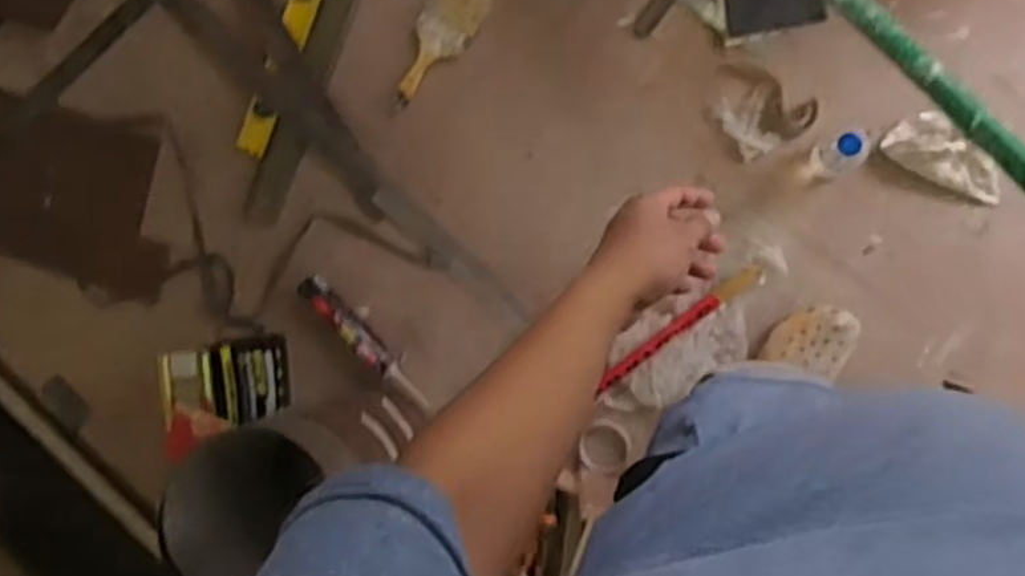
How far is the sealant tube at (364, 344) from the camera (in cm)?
154.9
